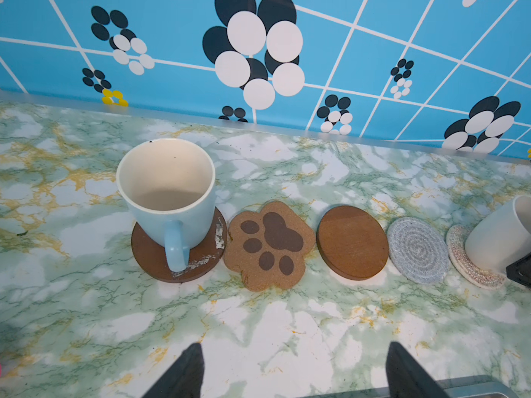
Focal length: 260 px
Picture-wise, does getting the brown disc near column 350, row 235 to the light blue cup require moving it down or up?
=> up
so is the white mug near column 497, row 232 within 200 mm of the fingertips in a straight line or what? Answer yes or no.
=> no
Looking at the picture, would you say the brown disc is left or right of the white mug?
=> left
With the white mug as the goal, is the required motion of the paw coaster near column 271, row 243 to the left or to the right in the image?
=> right
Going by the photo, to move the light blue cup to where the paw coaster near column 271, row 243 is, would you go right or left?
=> right
